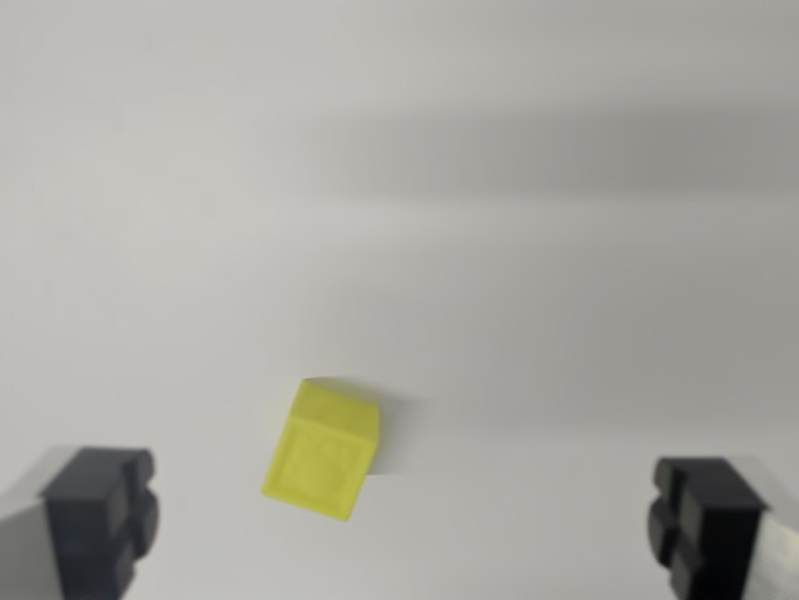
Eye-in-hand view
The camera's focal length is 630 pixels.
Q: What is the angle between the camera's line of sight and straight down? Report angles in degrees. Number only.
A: 13
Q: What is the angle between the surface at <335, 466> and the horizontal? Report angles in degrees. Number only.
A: 3
